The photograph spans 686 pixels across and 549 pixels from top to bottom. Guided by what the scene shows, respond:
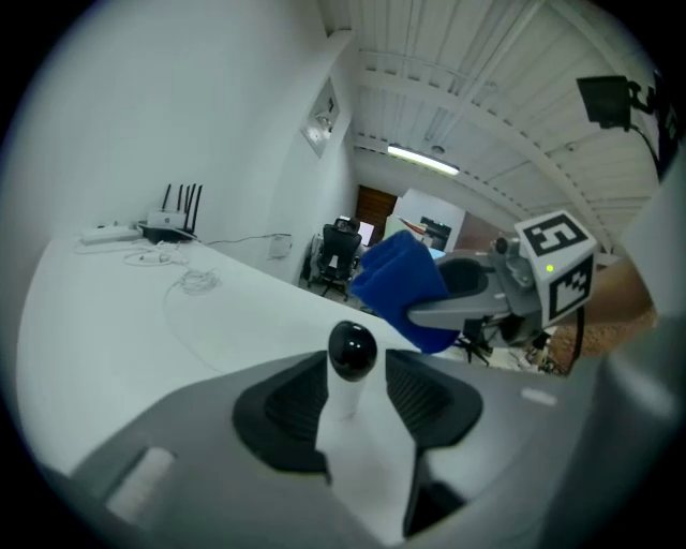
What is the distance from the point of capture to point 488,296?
0.370 feet

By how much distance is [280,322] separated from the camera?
0.964ft

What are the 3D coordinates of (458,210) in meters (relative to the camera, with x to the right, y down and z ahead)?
(2.869, -1.637, 3.629)

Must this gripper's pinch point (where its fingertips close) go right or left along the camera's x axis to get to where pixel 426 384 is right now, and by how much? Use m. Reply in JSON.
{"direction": "right", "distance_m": 0.025}

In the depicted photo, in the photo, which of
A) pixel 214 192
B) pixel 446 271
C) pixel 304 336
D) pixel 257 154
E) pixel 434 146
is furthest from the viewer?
pixel 434 146

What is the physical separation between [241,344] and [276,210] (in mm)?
1098

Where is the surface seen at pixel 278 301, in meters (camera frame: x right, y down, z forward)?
(-0.168, 0.069, 0.360)

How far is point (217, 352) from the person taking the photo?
17.4cm

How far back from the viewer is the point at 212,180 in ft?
2.144

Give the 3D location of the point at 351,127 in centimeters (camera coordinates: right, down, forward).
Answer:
(3.0, -257.2, 227.0)

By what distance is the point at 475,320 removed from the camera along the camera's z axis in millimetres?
114

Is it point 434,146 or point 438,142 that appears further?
point 438,142

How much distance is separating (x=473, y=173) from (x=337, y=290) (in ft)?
10.948

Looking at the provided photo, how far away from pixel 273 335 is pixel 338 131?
199.2 centimetres

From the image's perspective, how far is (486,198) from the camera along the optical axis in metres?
2.701

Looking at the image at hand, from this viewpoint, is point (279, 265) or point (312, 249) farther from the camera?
point (312, 249)

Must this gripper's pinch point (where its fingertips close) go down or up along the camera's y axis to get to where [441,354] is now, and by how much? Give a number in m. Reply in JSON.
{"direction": "down", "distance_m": 0.156}

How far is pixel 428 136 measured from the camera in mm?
1953

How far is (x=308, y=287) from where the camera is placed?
2287mm

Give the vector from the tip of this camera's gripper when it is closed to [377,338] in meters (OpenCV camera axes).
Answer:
(0.057, 0.097, 0.240)

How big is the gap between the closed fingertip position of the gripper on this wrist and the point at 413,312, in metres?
0.063

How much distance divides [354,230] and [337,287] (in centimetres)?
95.5

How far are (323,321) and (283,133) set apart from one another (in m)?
1.232

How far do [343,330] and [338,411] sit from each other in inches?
3.76

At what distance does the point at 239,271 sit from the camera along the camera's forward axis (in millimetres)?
431

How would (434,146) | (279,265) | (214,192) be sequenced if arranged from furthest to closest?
(434,146) → (279,265) → (214,192)

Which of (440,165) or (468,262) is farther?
(440,165)
